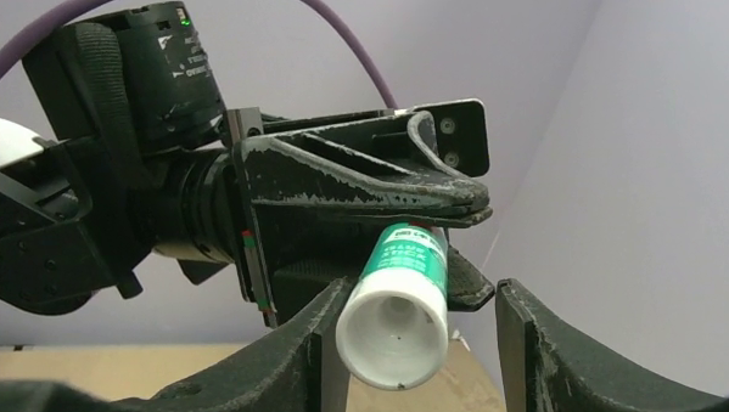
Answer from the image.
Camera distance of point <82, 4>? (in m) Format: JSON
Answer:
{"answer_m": 0.236}
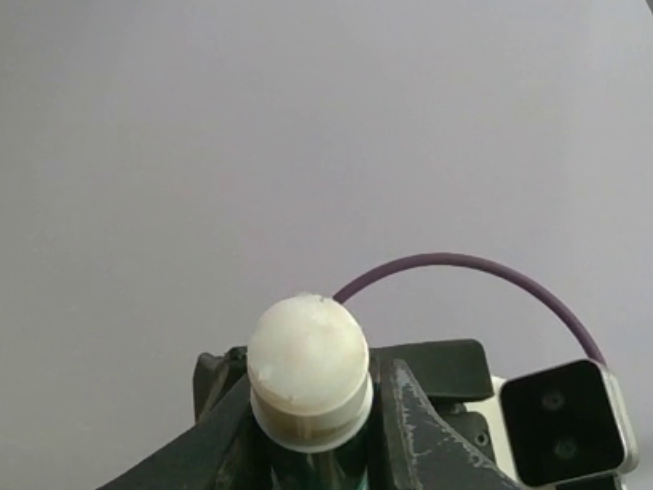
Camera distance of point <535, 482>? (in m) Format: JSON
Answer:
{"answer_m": 0.248}
